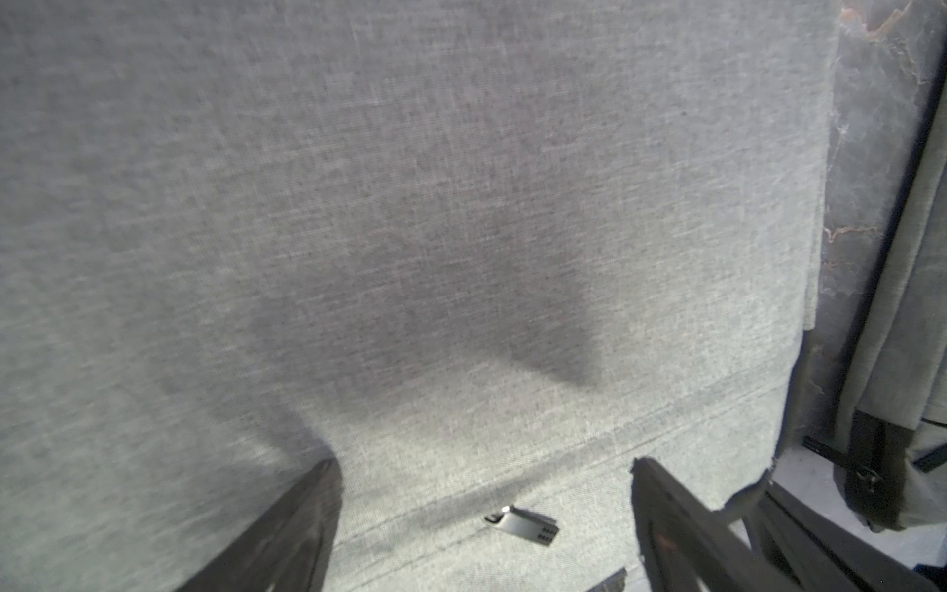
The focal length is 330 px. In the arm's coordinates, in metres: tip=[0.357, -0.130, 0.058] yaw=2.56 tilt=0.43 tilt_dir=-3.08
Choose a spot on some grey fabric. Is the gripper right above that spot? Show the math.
Grey fabric: pixel (425, 239)
Where the gripper would land: (465, 451)
Error right in the image: about -0.011 m
Error up in the image: about 0.064 m
Image right, in the arm's axes = (cos(yaw), sin(yaw)) = (cos(2.56), sin(2.56)) = (-0.836, 0.549)
Image up, in the arm's axes = (-sin(yaw), cos(yaw)) = (-0.549, -0.836)
Move = error right * image right + error up * image up = -0.011 * (-0.836, 0.549) + 0.064 * (-0.549, -0.836) = (-0.026, -0.060) m
Target = tip + move = (0.357, -0.130) + (-0.026, -0.060) = (0.331, -0.190) m
Length of the move = sqrt((-0.026)^2 + (-0.060)^2) = 0.065 m
Lined up (within 0.02 m)? 0.065 >= 0.02, so no
